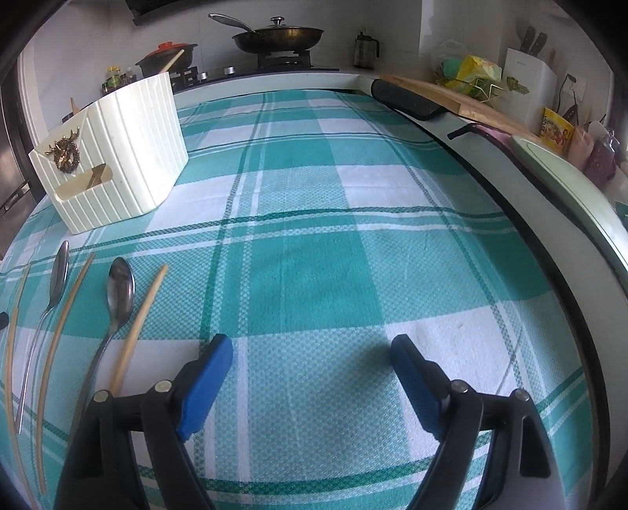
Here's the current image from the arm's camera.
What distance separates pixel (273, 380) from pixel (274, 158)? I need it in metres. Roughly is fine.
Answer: 0.22 metres
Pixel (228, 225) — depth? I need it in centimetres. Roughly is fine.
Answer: 17 centimetres
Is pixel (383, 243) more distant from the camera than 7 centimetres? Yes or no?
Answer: Yes
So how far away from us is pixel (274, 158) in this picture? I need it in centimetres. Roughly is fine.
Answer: 24 centimetres
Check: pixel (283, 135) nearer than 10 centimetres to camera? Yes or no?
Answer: No
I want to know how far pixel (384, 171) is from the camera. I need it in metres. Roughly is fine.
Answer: 0.22 metres
